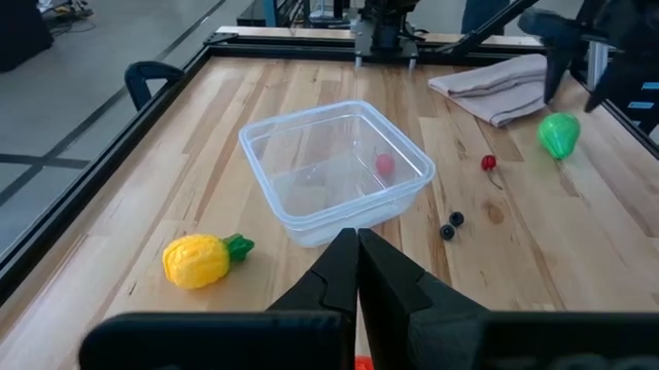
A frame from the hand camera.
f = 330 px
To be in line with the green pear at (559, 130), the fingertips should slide 29.0cm right.
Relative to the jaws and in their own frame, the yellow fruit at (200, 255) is 12.5cm left, 9.9cm down and 15.6cm forward.
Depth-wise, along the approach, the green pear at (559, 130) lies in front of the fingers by 34.3cm.
